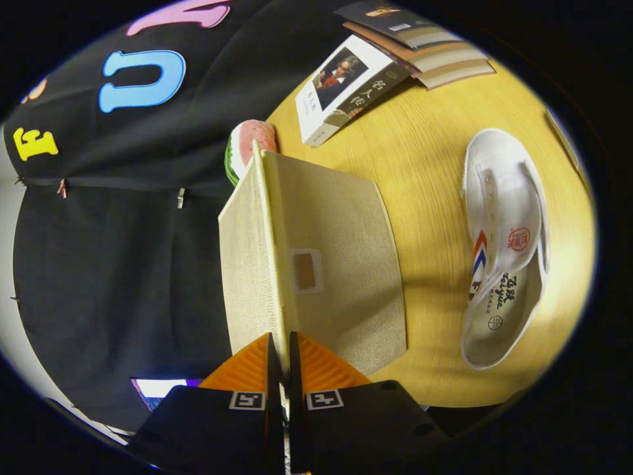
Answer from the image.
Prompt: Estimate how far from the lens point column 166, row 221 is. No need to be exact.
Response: 88 cm.

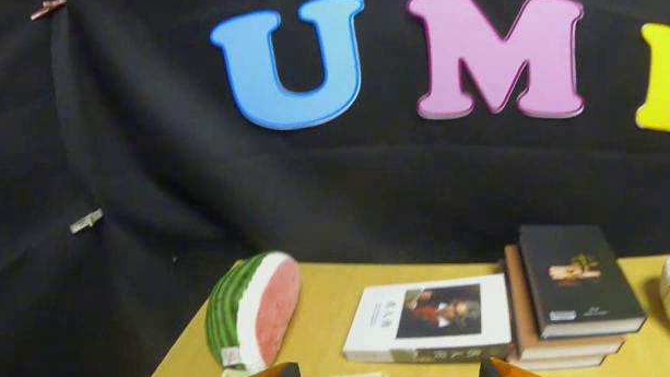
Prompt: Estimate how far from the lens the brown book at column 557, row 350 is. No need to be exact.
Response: 39 cm.

